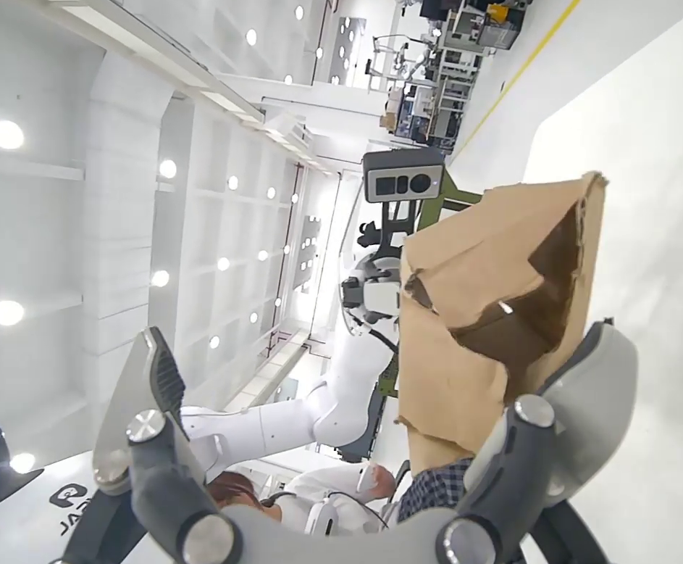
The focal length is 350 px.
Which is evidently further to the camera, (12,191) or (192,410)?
(12,191)

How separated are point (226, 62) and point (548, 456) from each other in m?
5.747

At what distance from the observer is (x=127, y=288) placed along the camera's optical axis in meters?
4.380

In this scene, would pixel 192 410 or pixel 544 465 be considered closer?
pixel 544 465

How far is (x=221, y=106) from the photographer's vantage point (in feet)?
16.139

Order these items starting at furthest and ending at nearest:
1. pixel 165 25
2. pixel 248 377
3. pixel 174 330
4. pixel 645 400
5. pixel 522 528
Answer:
1. pixel 248 377
2. pixel 174 330
3. pixel 165 25
4. pixel 645 400
5. pixel 522 528

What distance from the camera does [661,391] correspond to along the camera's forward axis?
22.9 centimetres

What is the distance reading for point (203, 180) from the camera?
5.047 m

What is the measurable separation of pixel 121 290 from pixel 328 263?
3.501 m

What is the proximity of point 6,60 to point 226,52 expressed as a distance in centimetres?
247.6

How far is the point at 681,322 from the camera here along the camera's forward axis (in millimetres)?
226

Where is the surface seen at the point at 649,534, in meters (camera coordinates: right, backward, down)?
(0.221, -0.203, 0.180)

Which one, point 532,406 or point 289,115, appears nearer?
point 532,406

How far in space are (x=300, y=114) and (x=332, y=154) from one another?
1475 mm

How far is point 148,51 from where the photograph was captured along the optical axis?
147.07 inches

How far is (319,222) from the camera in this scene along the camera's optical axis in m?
6.760

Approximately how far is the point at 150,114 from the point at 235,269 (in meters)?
2.535

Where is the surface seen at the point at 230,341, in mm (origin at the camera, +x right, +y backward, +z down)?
(-1979, -6151, 1045)

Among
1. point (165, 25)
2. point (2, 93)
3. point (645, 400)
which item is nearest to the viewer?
point (645, 400)

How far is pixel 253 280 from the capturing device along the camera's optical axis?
6.423m

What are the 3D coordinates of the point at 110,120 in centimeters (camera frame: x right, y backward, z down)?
(-258.4, -389.0, -180.6)

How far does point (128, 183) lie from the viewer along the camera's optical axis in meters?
4.230

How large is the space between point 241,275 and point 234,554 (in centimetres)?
630.9
